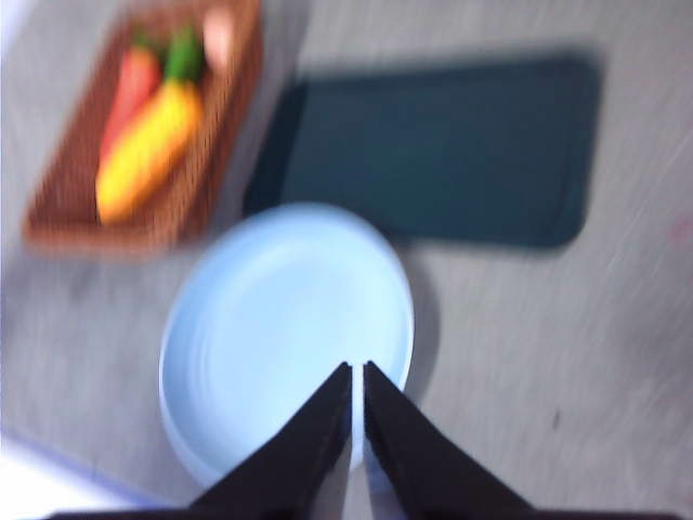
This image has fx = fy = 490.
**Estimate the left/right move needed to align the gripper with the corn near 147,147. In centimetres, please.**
left 19.0 centimetres

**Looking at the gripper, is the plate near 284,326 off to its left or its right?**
left

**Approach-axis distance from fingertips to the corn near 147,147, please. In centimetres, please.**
35.3 centimetres

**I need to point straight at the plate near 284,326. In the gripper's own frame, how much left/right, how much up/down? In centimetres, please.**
left 5.4 centimetres; down 10.9 centimetres

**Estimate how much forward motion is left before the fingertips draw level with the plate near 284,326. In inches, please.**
8.7 inches

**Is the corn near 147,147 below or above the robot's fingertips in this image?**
above

